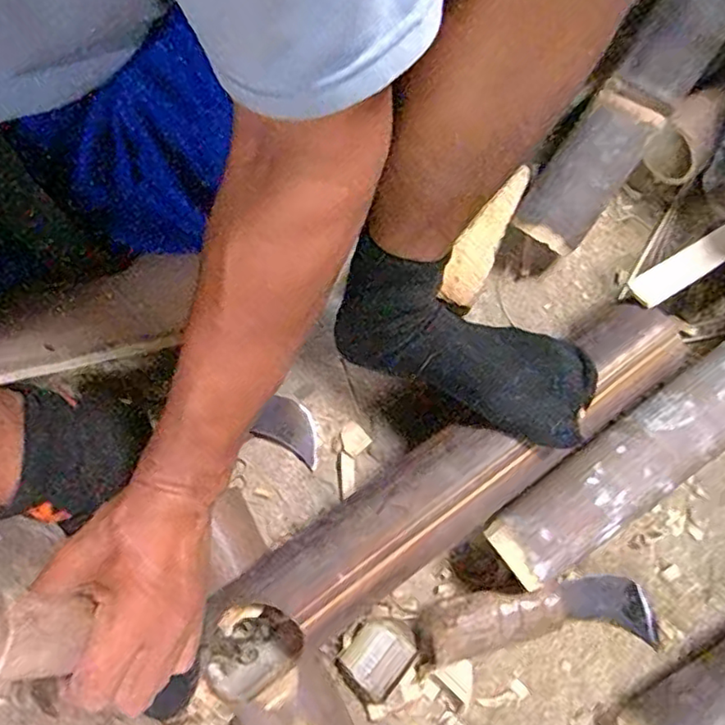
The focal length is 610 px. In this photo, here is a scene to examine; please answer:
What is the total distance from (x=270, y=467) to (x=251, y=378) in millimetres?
244

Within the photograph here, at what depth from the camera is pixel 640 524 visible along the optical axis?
543mm

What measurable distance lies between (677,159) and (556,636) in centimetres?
46.1

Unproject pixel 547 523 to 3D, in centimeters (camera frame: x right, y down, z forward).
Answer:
(14.7, 12.8, 48.0)

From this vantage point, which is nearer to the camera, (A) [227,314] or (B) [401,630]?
(A) [227,314]

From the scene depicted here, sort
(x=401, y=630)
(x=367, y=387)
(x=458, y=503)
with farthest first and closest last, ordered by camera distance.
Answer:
(x=367, y=387)
(x=401, y=630)
(x=458, y=503)

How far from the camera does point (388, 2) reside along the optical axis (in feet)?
0.761

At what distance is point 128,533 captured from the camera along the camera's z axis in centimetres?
35.6

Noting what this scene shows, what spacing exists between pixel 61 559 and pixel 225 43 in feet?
0.956

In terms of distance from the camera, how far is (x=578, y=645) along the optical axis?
0.522 m

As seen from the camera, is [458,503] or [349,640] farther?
[349,640]

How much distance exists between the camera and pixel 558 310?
0.601m

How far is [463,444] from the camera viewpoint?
0.485 meters

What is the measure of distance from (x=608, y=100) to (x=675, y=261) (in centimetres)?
15.4

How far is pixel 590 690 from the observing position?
512 mm

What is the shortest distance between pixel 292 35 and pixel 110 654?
0.312 meters

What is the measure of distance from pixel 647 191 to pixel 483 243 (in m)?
0.188

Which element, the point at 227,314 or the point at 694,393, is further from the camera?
the point at 694,393

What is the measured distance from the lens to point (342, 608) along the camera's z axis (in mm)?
441

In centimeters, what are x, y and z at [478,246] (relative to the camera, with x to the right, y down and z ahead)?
(11.1, -11.1, 57.9)

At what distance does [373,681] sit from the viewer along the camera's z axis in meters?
0.507

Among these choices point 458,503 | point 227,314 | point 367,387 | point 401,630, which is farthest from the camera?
point 367,387

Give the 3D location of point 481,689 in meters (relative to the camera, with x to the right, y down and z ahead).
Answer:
(0.102, 0.278, 0.516)
